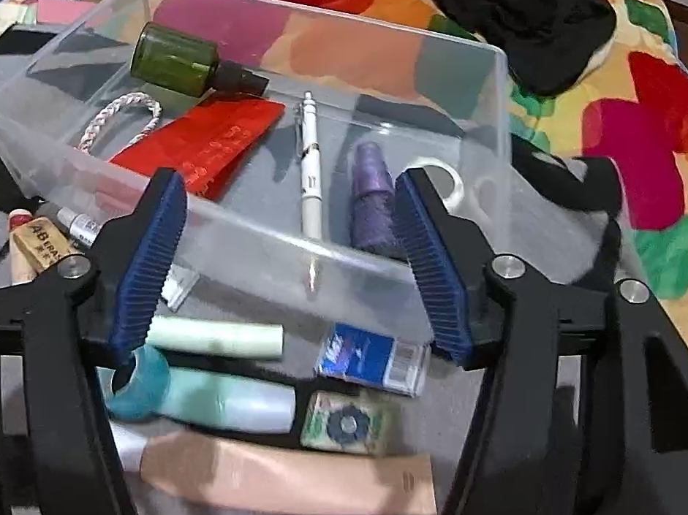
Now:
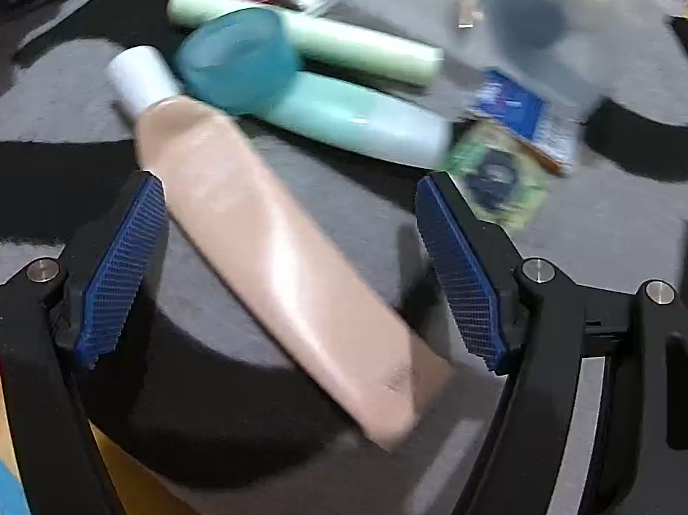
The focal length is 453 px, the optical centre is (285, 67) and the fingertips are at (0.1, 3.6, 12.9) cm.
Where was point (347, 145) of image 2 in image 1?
[215, 428]
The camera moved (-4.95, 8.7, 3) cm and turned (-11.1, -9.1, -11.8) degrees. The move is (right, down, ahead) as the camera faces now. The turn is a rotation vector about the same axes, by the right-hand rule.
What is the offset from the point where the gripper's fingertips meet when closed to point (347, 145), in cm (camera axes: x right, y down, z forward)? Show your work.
Same point in image 1: (215, 428)
Lens distortion: too large to triangulate
Depth by eye ≈ 14.2 cm
Right of the camera = (x - centre x) · depth / focal length = (347 - 285) · 14.2 / 453 = 1.9 cm
Down from the camera = (y - centre y) · depth / focal length = (145 - 67) · 14.2 / 453 = 2.4 cm
From the fingertips = (right, down, depth) - fingertips = (1.9, 2.4, 14.2) - (0.1, 3.6, 12.9) = (1.8, -1.2, 1.3) cm
Would closing now pinch that exact spot? no
